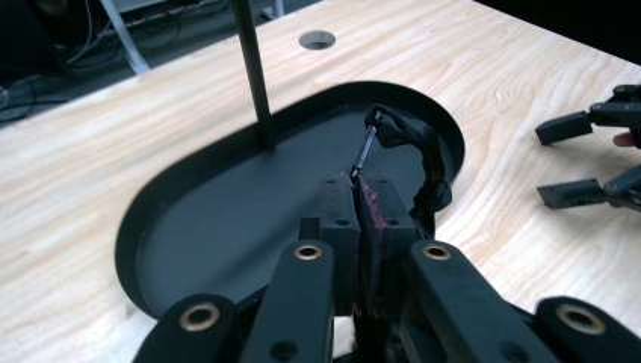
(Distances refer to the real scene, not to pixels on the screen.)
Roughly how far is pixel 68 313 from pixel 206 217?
11.4 cm

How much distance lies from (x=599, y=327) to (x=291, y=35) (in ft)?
1.532

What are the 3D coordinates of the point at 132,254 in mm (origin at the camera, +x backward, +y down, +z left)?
(-248, 55, 143)

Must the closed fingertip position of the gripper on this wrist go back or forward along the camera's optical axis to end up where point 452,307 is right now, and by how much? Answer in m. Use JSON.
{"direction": "back", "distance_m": 0.059}

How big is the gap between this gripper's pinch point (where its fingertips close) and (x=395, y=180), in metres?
0.188

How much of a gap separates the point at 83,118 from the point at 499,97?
0.458 meters

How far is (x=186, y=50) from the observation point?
1.618 metres

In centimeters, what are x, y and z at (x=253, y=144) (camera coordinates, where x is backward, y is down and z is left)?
(-31.3, -3.6, 6.4)

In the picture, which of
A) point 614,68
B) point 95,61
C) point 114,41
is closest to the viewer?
point 614,68

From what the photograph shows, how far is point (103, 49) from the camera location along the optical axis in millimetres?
1638

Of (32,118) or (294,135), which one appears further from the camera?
(32,118)

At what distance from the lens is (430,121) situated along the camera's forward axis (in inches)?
12.95

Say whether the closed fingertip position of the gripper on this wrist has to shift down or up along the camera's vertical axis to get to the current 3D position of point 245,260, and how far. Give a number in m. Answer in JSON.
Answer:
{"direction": "down", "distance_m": 0.053}

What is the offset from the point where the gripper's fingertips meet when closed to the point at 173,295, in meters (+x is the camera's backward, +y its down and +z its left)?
(-0.122, 0.075, 0.116)

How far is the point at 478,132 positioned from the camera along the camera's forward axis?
0.330 m

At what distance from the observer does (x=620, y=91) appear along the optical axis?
0.272 meters

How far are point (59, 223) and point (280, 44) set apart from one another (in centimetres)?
32.0

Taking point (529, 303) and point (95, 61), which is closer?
point (529, 303)

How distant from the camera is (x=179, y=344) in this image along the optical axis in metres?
0.050

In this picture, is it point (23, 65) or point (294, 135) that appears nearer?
point (294, 135)

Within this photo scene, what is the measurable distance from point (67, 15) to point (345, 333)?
1987 mm

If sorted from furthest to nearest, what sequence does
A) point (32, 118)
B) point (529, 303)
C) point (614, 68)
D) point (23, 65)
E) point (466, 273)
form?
point (23, 65) > point (614, 68) > point (32, 118) > point (529, 303) > point (466, 273)

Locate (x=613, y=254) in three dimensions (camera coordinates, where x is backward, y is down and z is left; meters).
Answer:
(-0.248, 0.055, -0.222)

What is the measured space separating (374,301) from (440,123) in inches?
10.57

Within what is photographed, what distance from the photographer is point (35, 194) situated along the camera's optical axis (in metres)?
0.296

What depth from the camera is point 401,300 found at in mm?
80

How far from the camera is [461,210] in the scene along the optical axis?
0.899ft
